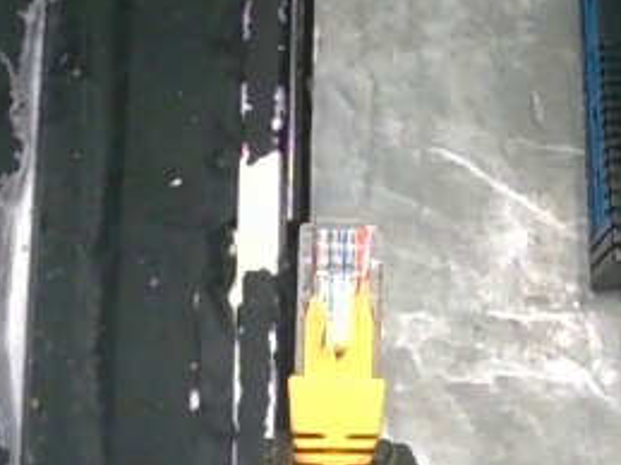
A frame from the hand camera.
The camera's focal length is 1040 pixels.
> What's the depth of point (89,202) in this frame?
26 cm
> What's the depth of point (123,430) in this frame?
25 cm
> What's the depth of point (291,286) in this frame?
25 cm
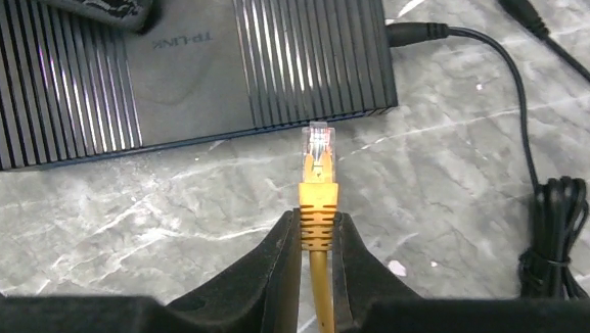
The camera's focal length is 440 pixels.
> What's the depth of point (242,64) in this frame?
16 cm
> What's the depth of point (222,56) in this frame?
16 cm
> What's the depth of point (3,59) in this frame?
16 cm
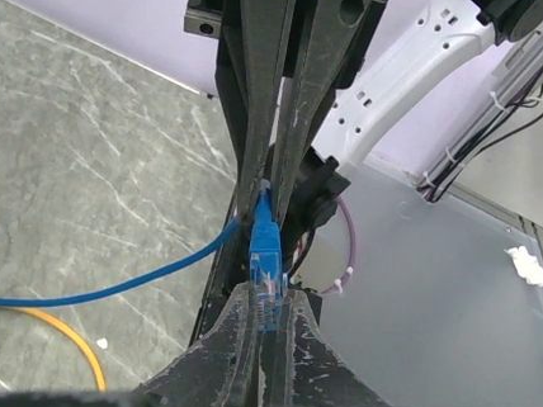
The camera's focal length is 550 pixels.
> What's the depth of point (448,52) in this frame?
49 cm
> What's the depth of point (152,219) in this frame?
60 cm
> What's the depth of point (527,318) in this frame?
78 cm
